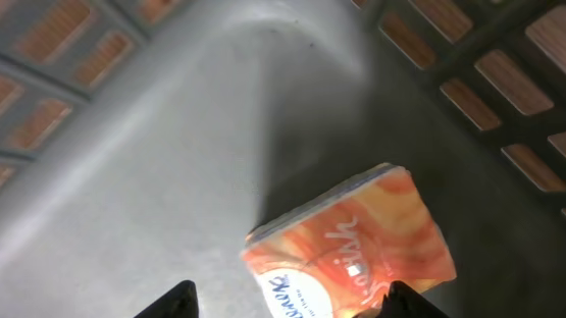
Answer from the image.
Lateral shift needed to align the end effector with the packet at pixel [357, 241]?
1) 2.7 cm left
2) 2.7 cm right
2
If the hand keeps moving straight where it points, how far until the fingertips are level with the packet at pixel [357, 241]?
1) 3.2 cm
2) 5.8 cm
1
